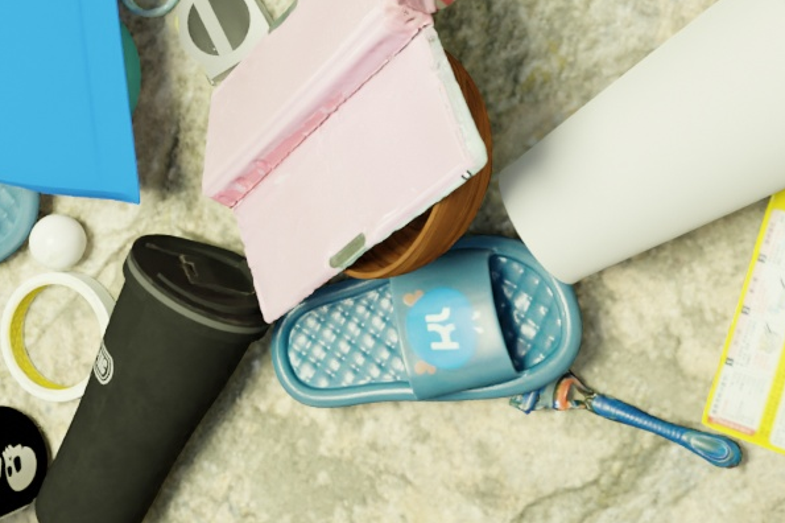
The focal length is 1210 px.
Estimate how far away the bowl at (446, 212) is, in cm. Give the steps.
Opposite edges: (462, 63), (360, 279)
Real size across the view ≈ 14.4 cm
Size in pixels = √((462 − 360)² + (279 − 63)²) = 239 px
Depth = focal length × real size ÷ size in pixels = 1210 × 14.4 ÷ 239 = 72.9 cm
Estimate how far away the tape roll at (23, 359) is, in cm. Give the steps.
Opposite edges: (77, 272), (33, 397)
Real size across the view ≈ 9.7 cm
Size in pixels = √((77 − 33)² + (397 − 272)²) = 133 px
Depth = focal length × real size ÷ size in pixels = 1210 × 9.7 ÷ 133 = 88.2 cm
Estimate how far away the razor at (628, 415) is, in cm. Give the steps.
Opposite edges: (512, 396), (742, 459)
Real size across the view ≈ 14.8 cm
Size in pixels = √((742 − 512)² + (459 − 396)²) = 238 px
Depth = focal length × real size ÷ size in pixels = 1210 × 14.8 ÷ 238 = 75.2 cm
